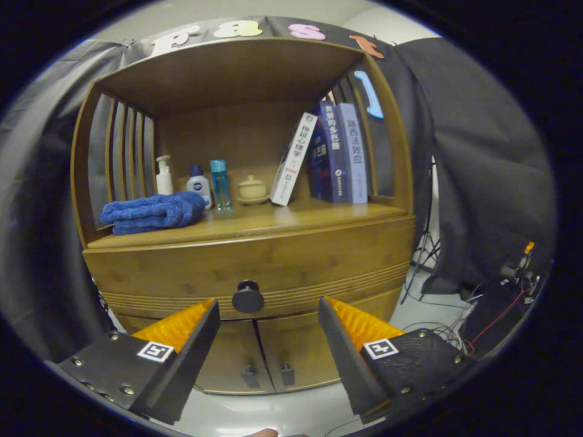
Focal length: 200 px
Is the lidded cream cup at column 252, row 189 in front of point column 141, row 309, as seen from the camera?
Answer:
no
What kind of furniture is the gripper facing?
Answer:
A wooden cabinet with an open shelf
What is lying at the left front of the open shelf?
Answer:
A folded blue towel
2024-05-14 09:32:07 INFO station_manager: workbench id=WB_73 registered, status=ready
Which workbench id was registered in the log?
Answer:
WB_73
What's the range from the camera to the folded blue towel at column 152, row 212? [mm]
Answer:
260
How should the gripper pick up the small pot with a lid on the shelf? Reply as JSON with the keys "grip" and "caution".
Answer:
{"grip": "close gently around the body and keep it upright", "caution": "the lid may be loose and the pot may be breakable"}
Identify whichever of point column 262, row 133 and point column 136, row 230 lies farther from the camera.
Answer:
point column 262, row 133
